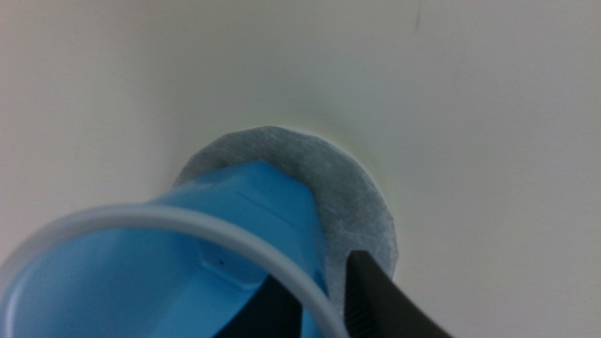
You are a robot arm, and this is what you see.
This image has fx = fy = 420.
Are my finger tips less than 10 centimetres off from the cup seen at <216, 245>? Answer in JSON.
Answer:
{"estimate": true}
